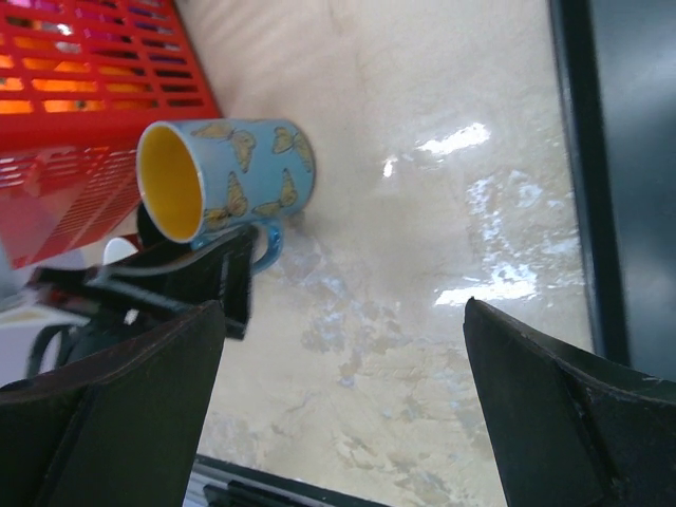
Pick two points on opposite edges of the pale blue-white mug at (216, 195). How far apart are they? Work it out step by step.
Actual size ≈ 13.2 cm
Edges: (142, 195), (310, 195)
Size in the image = 310 − 142 = 168 px
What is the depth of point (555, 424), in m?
0.085
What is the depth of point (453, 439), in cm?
35.0
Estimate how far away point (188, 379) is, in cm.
11.6
